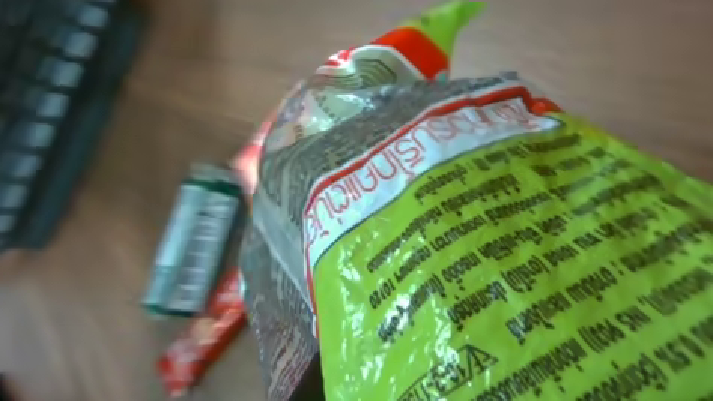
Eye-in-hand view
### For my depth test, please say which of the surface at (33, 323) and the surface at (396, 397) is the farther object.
surface at (33, 323)

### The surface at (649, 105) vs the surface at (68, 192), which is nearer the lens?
surface at (649, 105)

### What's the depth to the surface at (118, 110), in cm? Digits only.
54.3

